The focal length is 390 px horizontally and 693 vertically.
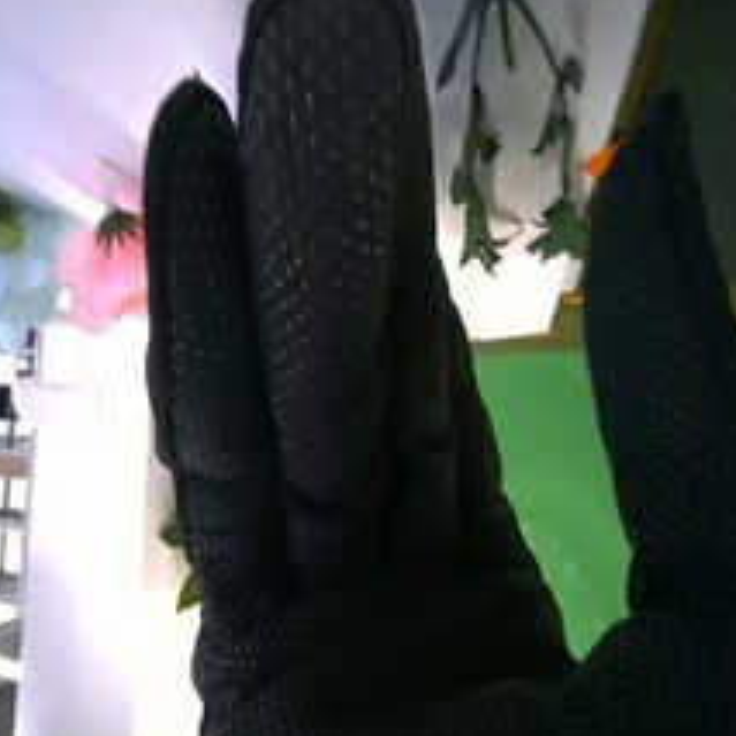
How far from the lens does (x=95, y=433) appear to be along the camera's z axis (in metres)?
2.749

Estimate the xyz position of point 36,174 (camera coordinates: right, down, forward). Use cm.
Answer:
(-13.7, -4.5, 16.2)

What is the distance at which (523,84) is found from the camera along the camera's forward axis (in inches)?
4.40

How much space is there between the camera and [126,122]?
0.132 meters

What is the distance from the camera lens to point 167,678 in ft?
9.206

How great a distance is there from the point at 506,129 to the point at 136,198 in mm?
144

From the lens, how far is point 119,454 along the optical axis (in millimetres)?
2706

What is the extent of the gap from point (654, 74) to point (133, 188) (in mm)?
181

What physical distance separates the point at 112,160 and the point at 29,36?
0.142 feet

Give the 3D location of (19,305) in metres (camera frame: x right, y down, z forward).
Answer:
(-0.165, -0.016, 0.185)

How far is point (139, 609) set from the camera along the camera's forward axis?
8.604 ft

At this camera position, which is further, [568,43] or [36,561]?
[36,561]

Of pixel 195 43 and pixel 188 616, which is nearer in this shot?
pixel 195 43

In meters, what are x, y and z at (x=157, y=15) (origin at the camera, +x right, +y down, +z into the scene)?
(-0.054, -0.051, 0.100)

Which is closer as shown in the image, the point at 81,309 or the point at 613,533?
the point at 81,309

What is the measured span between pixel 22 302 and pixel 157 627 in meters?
3.065

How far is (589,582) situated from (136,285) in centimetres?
121.0

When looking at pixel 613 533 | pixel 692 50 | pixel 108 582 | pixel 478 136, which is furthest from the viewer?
pixel 108 582

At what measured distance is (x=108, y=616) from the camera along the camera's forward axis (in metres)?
2.625

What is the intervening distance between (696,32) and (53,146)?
0.205 m

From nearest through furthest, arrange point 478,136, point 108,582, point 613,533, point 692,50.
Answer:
point 692,50
point 478,136
point 613,533
point 108,582

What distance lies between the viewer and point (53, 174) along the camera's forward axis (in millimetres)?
162

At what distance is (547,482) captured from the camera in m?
1.109
